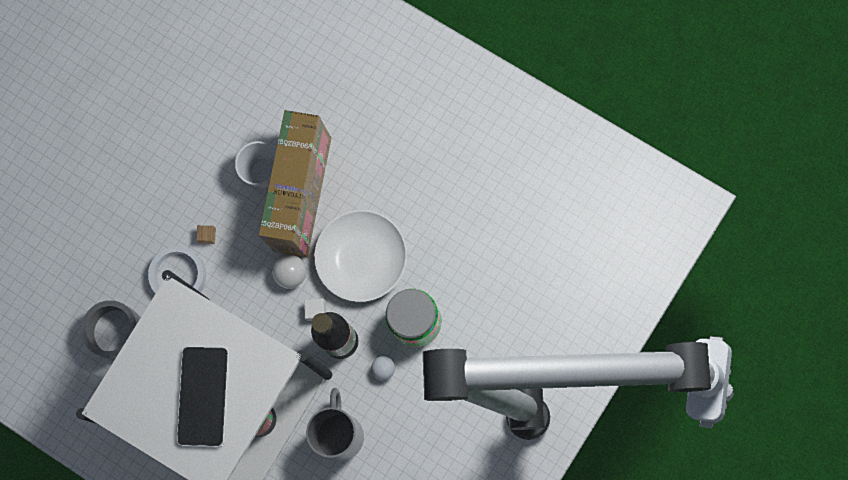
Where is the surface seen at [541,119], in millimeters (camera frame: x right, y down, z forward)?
(200, -205, 2875)

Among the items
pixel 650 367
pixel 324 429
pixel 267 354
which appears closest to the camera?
pixel 650 367

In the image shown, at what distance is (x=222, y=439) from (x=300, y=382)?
11.95 inches

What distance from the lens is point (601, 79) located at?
12.281 ft

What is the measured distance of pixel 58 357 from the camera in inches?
112.98

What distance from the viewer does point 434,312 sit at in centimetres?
271.9

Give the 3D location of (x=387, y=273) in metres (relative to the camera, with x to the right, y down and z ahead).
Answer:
(-0.061, 0.056, 2.840)

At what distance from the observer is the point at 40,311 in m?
2.887

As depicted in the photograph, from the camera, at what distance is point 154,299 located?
2.590 meters

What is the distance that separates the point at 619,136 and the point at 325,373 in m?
0.639

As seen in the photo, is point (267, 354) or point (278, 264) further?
point (278, 264)

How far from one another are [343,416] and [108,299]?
455 millimetres

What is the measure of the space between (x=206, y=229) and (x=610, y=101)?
1.206 metres

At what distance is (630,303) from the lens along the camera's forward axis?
110.39 inches

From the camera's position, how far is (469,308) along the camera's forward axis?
2825 millimetres

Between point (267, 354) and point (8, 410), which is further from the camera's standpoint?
point (8, 410)

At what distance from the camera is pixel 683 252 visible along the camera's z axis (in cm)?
281.2
